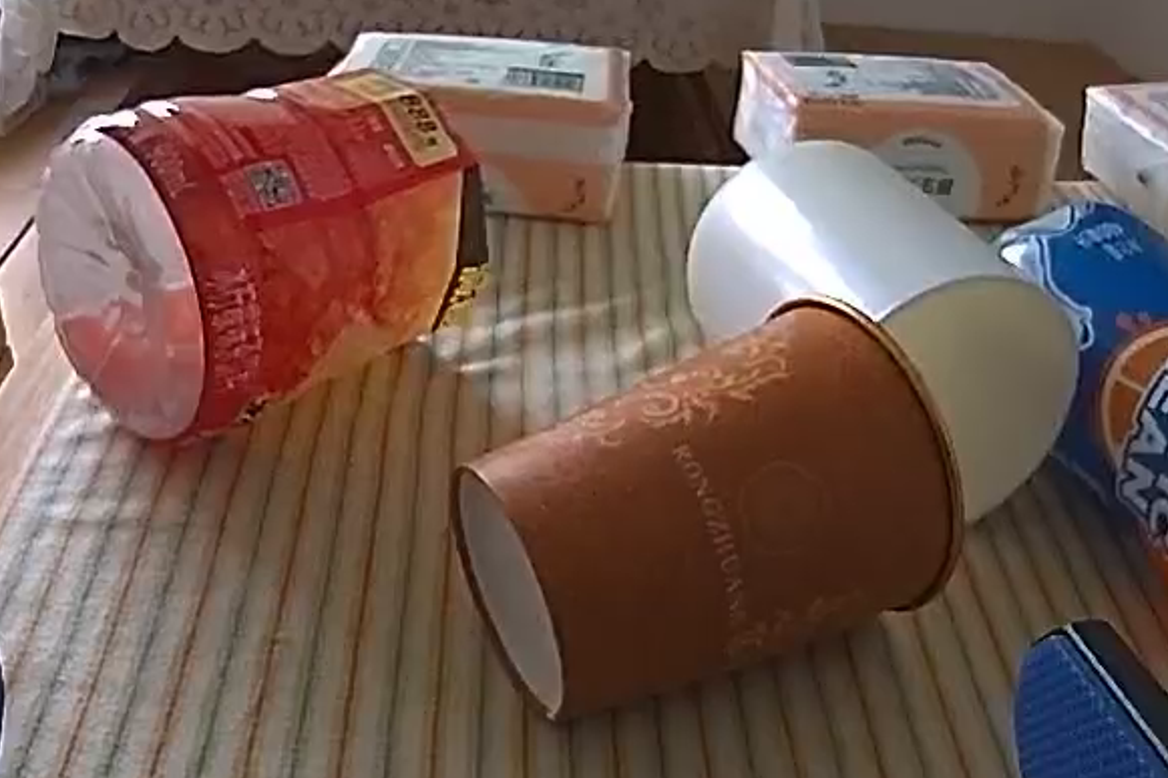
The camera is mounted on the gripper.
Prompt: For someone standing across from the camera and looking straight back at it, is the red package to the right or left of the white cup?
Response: Right

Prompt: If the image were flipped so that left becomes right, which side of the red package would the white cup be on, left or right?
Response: Left

